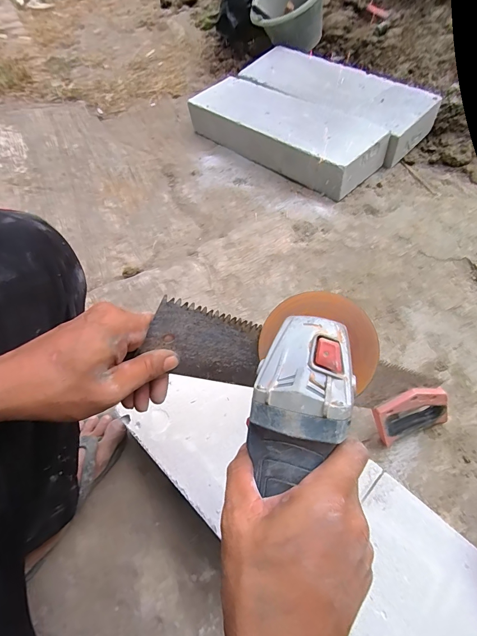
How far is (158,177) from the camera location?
0.998 meters

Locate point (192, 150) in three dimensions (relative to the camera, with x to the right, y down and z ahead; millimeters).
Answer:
(-147, -532, 1064)

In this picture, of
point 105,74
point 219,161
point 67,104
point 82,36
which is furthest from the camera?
point 82,36

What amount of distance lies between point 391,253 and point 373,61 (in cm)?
72.5

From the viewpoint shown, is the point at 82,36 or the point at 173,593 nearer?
the point at 173,593

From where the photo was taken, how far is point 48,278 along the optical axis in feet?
0.903

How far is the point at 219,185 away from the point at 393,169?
47.2 cm

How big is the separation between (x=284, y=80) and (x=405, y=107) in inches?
14.51

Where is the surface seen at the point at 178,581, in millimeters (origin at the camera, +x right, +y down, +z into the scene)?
(-82, 359, 457)

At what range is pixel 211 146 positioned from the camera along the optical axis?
106.6cm

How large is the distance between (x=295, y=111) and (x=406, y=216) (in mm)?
425

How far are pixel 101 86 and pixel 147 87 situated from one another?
17.0cm

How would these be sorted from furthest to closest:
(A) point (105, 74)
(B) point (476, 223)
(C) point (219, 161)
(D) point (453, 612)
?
(A) point (105, 74), (C) point (219, 161), (B) point (476, 223), (D) point (453, 612)

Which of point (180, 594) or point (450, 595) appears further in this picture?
point (180, 594)

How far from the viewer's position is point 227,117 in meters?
0.961

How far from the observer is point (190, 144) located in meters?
1.089

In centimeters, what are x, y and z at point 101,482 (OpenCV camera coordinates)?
(-21.7, 26.1, 53.4)

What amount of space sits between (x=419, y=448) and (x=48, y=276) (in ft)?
1.868

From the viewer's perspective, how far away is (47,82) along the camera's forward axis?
1.268m

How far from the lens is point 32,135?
100.9 cm

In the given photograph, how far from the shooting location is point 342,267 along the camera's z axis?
2.387ft

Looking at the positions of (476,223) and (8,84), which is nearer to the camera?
(476,223)

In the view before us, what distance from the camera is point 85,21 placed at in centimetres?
157.1
